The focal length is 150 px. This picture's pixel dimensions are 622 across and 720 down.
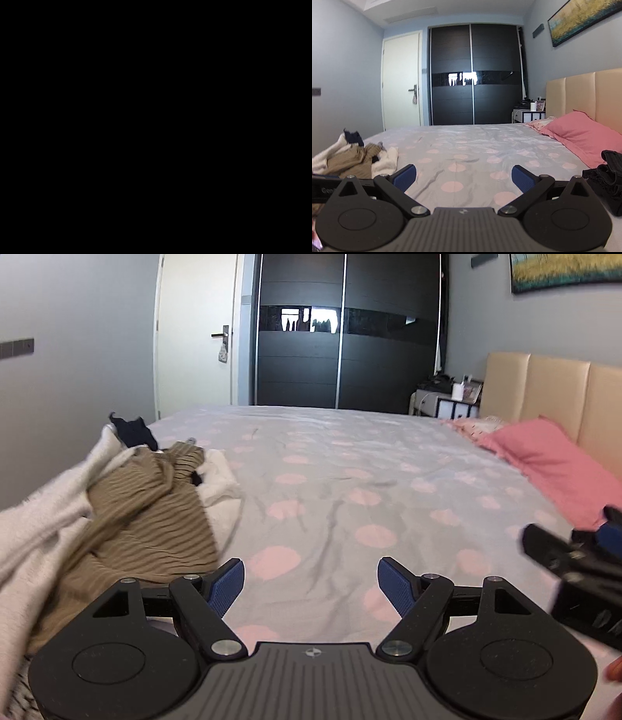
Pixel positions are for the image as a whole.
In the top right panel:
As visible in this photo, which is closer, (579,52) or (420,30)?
(579,52)

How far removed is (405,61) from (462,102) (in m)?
1.35

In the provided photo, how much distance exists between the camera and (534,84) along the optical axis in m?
2.31

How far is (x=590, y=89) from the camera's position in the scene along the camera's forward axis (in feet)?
3.02

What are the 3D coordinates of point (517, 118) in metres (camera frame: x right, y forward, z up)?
(0.729, 2.136, 0.108)

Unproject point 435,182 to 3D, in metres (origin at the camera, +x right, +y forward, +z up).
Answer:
(-0.106, 0.493, -0.194)

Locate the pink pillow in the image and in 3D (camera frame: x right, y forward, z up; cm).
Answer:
(585,134), at (70.5, 70.9, -5.0)

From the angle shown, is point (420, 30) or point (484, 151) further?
point (420, 30)

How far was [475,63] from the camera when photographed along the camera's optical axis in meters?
2.58

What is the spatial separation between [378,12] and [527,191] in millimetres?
3020

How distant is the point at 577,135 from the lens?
2.536 feet

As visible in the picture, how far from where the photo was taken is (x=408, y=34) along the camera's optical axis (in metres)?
2.44

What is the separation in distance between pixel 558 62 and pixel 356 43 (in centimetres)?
291.6

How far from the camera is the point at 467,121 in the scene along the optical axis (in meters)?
2.71

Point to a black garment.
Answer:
(611, 177)

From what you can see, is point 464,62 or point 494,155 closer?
point 494,155

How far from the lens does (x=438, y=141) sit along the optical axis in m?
1.07

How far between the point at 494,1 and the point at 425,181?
2722 millimetres

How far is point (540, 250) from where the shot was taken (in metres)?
0.03
